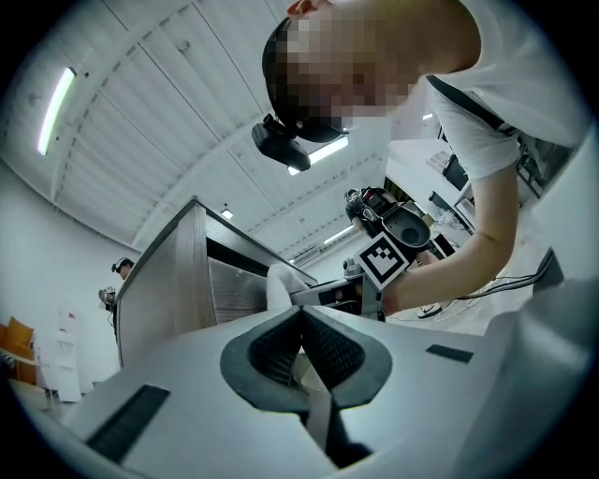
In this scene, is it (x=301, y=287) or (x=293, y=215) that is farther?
(x=293, y=215)

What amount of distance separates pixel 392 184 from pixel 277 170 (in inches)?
154.26

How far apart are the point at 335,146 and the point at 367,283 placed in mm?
2662

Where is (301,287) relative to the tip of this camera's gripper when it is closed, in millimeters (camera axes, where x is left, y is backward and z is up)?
(5, -117, -31)

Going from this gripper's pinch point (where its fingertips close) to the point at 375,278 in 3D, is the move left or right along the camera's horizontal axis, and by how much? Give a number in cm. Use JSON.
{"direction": "right", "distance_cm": 9.6}

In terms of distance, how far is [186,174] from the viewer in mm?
1654

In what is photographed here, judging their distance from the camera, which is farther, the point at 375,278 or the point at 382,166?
the point at 382,166

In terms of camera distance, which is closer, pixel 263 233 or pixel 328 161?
pixel 328 161

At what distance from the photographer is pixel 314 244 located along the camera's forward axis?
198.49 inches

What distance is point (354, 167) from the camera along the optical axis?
3214 mm

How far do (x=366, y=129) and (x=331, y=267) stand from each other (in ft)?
14.125

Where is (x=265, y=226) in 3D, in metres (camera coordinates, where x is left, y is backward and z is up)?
(0.844, -3.372, 0.252)

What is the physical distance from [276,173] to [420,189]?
3326 millimetres

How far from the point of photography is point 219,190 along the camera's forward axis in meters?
2.283

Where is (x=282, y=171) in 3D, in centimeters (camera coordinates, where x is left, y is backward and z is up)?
(34.4, -257.4, 127.4)

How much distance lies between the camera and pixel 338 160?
288.6 centimetres

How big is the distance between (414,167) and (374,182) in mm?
1606

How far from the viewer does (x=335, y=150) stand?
2.245 metres

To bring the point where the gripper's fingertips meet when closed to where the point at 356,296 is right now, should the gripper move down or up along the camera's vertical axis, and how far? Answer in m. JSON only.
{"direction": "down", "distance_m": 0.035}

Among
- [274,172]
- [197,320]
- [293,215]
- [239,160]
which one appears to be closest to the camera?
[197,320]

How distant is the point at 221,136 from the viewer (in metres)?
1.627

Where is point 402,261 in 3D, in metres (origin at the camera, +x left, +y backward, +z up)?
(-0.149, -0.176, -0.035)

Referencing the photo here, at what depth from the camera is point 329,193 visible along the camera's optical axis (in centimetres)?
361.2

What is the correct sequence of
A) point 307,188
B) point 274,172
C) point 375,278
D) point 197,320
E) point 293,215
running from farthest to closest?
point 293,215, point 307,188, point 274,172, point 375,278, point 197,320

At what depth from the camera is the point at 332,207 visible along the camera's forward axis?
164.69 inches

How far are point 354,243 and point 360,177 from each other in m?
2.571

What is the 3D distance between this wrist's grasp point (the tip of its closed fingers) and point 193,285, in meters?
0.111
